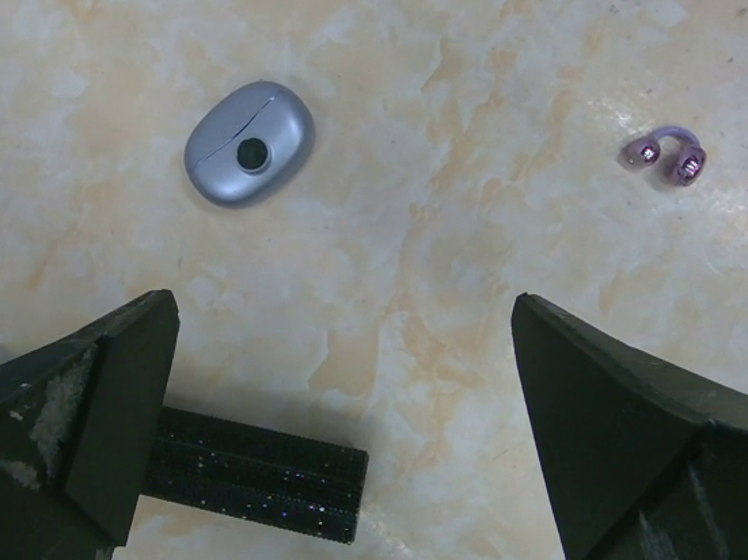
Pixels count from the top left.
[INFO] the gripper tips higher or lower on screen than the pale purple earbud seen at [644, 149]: lower
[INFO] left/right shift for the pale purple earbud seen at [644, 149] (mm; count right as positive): +132
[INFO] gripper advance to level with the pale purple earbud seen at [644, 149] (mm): 110
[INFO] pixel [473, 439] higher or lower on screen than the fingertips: lower
